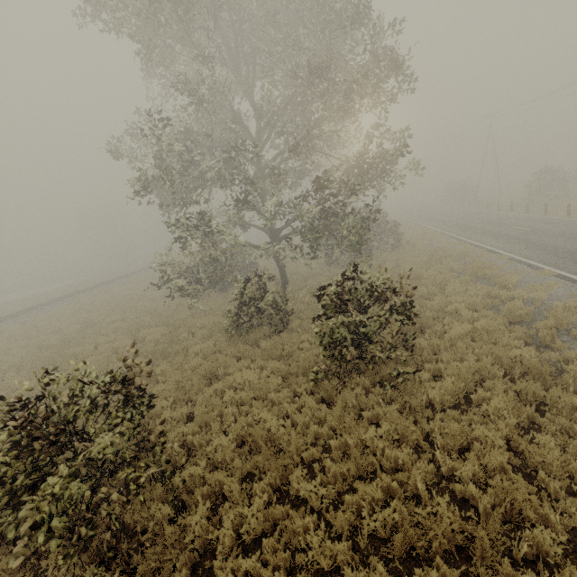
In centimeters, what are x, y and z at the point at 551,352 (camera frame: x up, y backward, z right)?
(-162, -727, 662)

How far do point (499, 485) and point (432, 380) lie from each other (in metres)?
3.30

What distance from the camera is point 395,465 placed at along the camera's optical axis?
5.48 meters

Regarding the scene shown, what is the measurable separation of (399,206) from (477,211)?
33334 millimetres

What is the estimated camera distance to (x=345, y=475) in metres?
5.41

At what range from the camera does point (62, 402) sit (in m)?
4.93

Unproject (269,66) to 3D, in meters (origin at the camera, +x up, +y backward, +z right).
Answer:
(11.42, -14.82, -1.00)

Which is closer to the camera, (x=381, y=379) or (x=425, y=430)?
(x=425, y=430)

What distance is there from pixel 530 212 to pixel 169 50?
30.8 metres

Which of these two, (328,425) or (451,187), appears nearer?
(328,425)

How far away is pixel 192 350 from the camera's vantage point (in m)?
12.2

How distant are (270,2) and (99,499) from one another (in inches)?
689

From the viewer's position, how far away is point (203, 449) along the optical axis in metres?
6.50

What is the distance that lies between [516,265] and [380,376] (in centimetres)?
1123

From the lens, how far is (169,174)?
36.1 ft

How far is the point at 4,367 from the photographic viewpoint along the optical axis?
13883 millimetres

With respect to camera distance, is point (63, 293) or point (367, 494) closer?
point (367, 494)

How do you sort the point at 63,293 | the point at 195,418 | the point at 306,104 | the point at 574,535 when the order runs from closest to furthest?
the point at 574,535 < the point at 195,418 < the point at 306,104 < the point at 63,293

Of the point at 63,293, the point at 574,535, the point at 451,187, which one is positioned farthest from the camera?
the point at 451,187

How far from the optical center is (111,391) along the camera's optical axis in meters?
4.94

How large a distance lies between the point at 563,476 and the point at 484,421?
4.89ft
